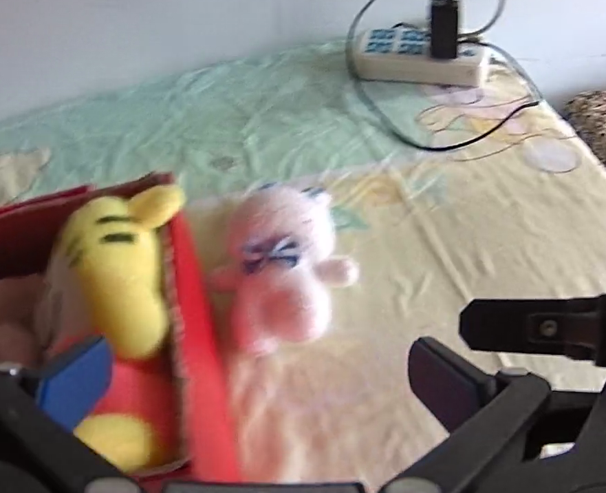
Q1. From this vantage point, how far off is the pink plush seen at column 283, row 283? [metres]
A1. 0.346 m.

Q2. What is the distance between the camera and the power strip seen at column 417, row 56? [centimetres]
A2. 58.2 cm.

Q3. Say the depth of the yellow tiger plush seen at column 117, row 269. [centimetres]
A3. 22.6 cm.

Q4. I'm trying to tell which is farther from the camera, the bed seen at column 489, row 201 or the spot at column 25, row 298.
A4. The bed seen at column 489, row 201.

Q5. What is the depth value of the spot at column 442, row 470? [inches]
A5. 2.6 in.

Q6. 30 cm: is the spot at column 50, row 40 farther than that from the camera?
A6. Yes.

